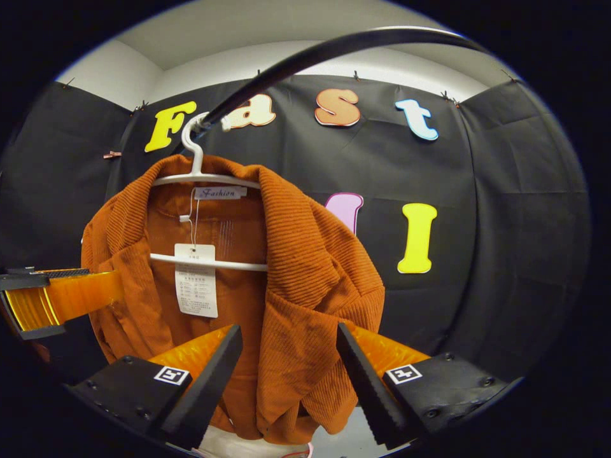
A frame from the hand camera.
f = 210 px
What depth would a depth sensor at the camera report for the spot at pixel [331, 346] (cm)? 14.9 centimetres.
Estimate the distance between the camera and the spot at pixel [169, 217]. Use cm. 18.6 centimetres.
The spot at pixel [215, 226] or the spot at pixel [389, 270], farther from camera? The spot at pixel [389, 270].
camera to the spot at pixel [389, 309] distance pls
Use cm. 67.0 centimetres.
in the picture how much farther away the spot at pixel [283, 97] is than the spot at pixel [288, 315]
Use cm. 57.9 centimetres.
How far is the spot at pixel [389, 309] to the spot at pixel [288, 315] (cm)? 66.6 centimetres.
